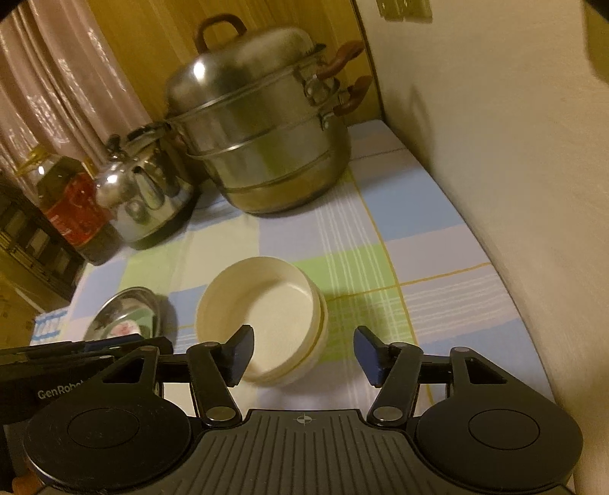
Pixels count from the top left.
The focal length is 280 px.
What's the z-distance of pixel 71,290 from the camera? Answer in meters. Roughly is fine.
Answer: 1.70 m.
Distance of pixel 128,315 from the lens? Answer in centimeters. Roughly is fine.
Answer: 43 cm.
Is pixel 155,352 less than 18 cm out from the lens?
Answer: Yes.
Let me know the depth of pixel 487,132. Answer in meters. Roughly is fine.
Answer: 0.22 m.
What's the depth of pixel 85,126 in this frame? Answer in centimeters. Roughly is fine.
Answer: 115 cm.
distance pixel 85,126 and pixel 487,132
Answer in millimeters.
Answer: 1851 mm.
